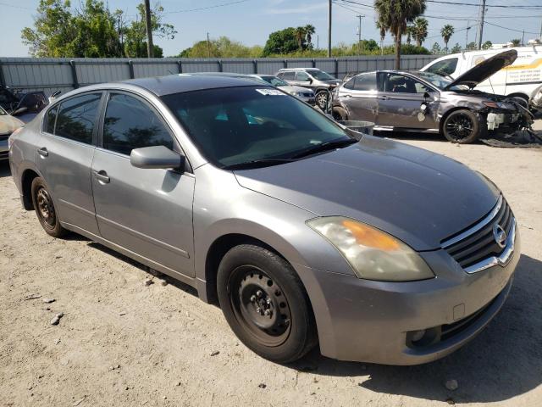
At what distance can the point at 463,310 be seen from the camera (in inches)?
88.8

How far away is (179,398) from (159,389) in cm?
15

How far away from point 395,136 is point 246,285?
31.0 feet

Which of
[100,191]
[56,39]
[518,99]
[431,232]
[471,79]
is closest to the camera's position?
[431,232]

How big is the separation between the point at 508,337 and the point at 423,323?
3.43 ft

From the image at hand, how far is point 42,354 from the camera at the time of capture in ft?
9.54

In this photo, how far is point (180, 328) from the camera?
311 cm

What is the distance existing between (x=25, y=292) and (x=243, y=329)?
208cm

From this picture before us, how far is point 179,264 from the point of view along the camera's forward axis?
3084 mm

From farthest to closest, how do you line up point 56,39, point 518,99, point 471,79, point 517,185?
point 56,39 → point 518,99 → point 471,79 → point 517,185

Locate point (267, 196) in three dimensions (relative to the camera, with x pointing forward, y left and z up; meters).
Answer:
(2.54, 0.02, 0.04)

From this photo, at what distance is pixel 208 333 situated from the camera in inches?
120

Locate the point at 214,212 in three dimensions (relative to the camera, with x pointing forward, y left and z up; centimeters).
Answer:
(271, 34, -5)

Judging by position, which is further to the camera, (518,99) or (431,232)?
(518,99)

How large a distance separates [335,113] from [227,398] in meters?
9.76

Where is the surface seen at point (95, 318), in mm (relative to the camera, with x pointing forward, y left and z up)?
(3295, 1280, -836)

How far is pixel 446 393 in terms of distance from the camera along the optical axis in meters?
2.40

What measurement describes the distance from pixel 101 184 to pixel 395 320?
2.47 meters

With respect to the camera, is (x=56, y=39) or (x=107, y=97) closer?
(x=107, y=97)

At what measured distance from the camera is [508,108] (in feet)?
29.9

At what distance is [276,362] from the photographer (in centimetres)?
266

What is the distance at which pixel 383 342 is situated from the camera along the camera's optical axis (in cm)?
223
